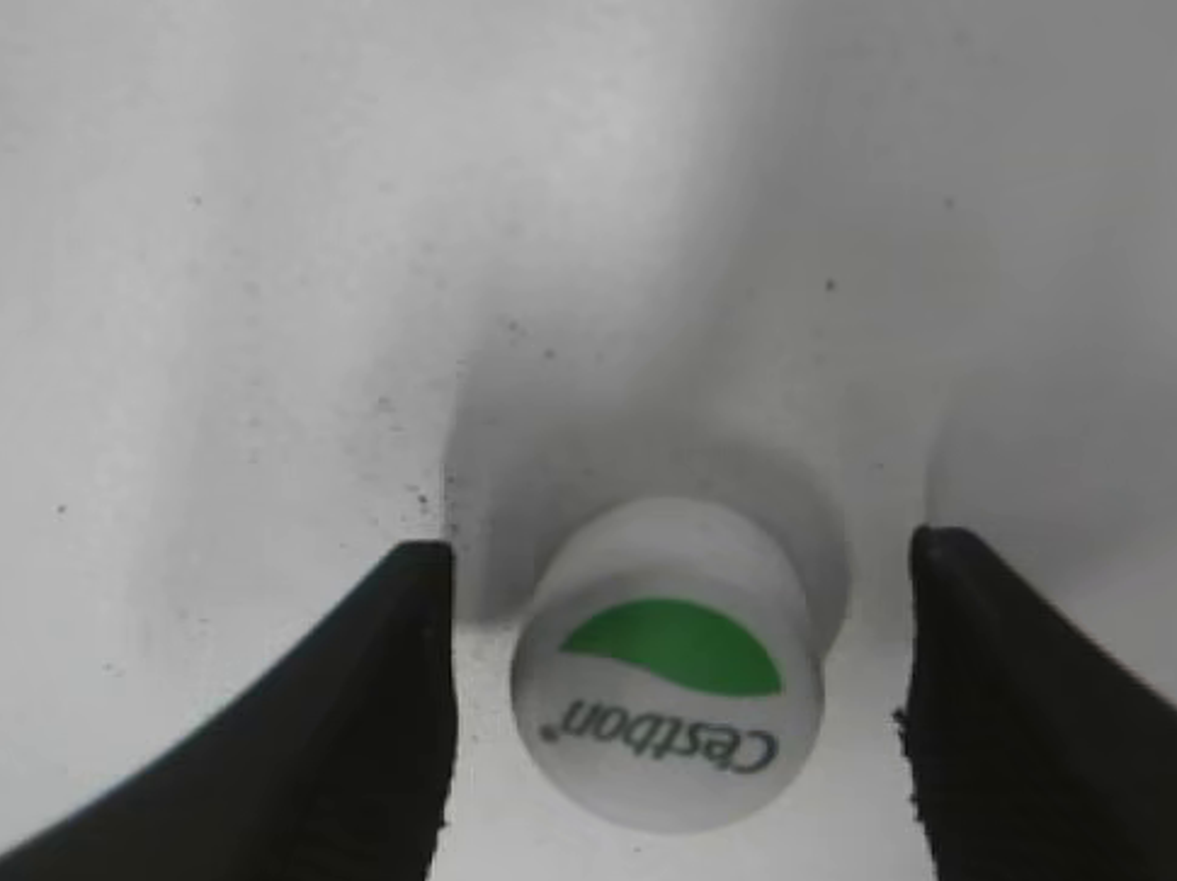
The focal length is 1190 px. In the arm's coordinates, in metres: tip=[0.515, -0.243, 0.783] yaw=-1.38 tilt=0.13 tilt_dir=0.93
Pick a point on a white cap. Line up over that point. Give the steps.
White cap: at (668, 692)
Where the gripper would land: (683, 628)
Error right in the image ≈ -0.002 m
Error up in the image ≈ -0.003 m
Image right, in the arm's axes = (cos(yaw), sin(yaw)) = (cos(-1.38), sin(-1.38)) = (0.190, -0.982)
Image up, in the arm's axes = (-sin(yaw), cos(yaw)) = (0.982, 0.190)
Move = error right * image right + error up * image up = -0.002 * (0.190, -0.982) + (-0.003) * (0.982, 0.190) = (-0.003, 0.001) m
Goal = tip + move = (0.515, -0.243) + (-0.003, 0.001) = (0.512, -0.242) m
Distance to move = sqrt((-0.003)^2 + 0.001^2) = 0.003 m
Lined up before moving (within 0.02 m)? 0.003 < 0.02, so yes
